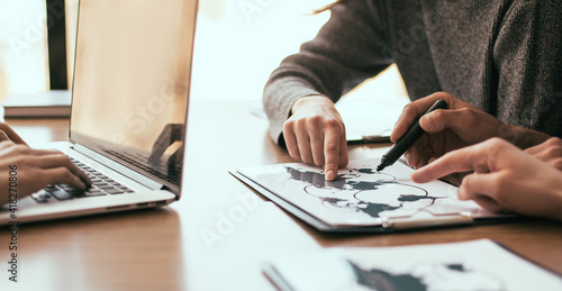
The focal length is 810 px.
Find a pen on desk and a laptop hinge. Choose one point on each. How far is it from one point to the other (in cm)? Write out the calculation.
Pen on desk: pixel (408, 138), depth ≈ 96.8 cm
Laptop hinge: pixel (118, 167), depth ≈ 94.3 cm
Gap across the image ≈ 34.4 cm
Depth gap = 96.8 − 94.3 = 2.5 cm
Total distance = √(gap across the image² + depth gap²) = √(34.4² + 2.5²) = 34.5 cm
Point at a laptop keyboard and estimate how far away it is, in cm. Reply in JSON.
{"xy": [91, 191], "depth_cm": 84.7}
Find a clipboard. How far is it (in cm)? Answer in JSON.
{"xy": [363, 197], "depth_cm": 85.8}
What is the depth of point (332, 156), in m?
0.97
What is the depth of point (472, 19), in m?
1.22
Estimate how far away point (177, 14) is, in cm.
84.4
